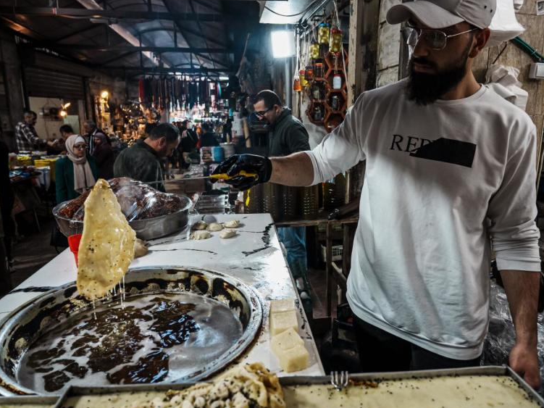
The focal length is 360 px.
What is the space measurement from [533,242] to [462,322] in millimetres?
465

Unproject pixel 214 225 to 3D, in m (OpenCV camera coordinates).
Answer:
(-0.43, 0.16, 2.74)

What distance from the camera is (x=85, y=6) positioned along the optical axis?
28.6 feet

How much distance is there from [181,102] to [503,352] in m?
13.9

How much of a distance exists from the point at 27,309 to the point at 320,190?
2.87 meters

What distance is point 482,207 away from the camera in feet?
4.96

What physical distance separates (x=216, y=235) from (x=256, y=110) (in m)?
2.83

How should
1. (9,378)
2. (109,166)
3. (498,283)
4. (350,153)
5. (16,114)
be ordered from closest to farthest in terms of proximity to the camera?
(9,378) < (350,153) < (498,283) < (109,166) < (16,114)

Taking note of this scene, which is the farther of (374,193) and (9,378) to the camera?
(374,193)

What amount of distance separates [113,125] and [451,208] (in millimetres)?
20120

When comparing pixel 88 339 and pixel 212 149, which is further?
pixel 212 149

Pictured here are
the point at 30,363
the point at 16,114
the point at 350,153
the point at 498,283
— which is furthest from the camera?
the point at 16,114

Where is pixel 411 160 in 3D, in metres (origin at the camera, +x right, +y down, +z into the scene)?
(0.65, -0.20, 1.63)

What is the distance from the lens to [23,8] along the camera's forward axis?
295 inches

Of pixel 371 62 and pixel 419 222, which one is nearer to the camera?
pixel 419 222

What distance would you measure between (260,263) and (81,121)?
1656cm

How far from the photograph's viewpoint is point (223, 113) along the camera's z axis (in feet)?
62.3

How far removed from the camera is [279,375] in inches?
47.0

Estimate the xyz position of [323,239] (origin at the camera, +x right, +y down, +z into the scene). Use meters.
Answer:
(0.76, 0.52, 5.24)

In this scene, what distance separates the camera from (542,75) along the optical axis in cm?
240

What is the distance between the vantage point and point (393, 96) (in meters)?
1.76

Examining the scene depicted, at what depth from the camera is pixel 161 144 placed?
456 cm

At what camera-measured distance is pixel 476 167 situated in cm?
149
